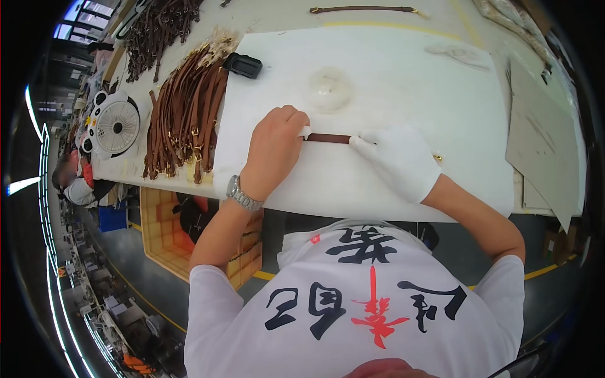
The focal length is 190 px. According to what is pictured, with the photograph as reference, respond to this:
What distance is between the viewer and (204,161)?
0.424 metres

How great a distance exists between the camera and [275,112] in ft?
1.005

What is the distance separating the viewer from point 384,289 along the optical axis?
20.6cm

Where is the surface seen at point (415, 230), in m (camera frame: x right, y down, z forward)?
(0.250, 0.095, 0.388)

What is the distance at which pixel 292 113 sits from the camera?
0.303m

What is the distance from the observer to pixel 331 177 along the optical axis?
363 millimetres

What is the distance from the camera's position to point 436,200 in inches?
10.28

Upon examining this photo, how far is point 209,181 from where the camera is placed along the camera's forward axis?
430 millimetres

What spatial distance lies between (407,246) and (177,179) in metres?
0.585

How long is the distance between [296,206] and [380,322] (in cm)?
27.6

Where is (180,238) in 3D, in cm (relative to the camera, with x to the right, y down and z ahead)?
(-107.8, 42.0, 135.3)

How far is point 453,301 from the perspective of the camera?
0.157 metres

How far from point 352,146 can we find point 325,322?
0.284 metres

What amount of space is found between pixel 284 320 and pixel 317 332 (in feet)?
0.148

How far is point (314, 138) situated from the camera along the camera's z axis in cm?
35.3

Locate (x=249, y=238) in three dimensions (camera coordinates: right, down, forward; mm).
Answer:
(-327, 282, 1046)

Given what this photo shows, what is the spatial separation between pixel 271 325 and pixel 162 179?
548 mm
